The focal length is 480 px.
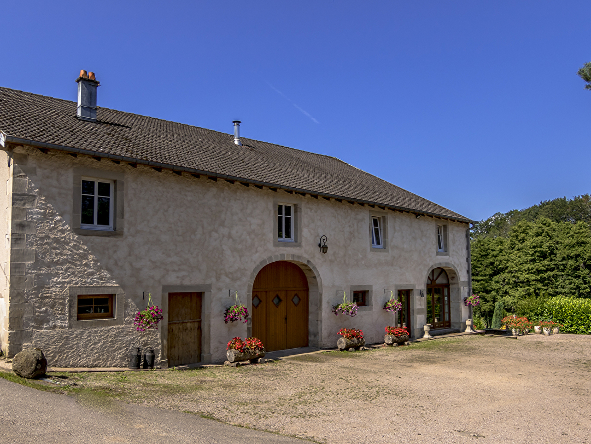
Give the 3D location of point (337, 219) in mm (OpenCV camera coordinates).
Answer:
(1339, -72, 15459)

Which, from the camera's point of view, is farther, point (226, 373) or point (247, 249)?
point (247, 249)

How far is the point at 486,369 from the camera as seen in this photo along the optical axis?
11681 millimetres

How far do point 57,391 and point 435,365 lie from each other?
8682mm

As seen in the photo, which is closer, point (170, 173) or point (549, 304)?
point (170, 173)

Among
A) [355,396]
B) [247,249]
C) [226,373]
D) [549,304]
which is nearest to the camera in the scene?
[355,396]

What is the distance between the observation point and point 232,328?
40.8ft

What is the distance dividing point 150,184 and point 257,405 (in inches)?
225

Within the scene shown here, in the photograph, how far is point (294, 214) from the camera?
14415 millimetres

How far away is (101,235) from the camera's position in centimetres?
1027

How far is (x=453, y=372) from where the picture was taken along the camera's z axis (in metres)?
11.3

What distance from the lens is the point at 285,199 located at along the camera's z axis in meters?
14.1

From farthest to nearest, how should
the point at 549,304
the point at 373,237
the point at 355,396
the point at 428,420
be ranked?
the point at 549,304
the point at 373,237
the point at 355,396
the point at 428,420

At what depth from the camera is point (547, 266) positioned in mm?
32786

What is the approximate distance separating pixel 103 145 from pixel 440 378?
9.07 meters

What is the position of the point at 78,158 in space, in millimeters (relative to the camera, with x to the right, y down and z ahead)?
(-4546, -1330, 10132)

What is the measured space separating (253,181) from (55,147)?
15.9ft

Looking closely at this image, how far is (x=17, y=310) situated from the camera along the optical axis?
362 inches

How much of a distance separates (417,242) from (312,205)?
5690 mm

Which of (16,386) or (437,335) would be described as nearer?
(16,386)

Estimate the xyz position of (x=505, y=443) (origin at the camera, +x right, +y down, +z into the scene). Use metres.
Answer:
(2.74, 2.89, 6.27)

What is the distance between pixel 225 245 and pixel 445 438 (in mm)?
7420

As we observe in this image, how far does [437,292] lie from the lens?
67.0 feet
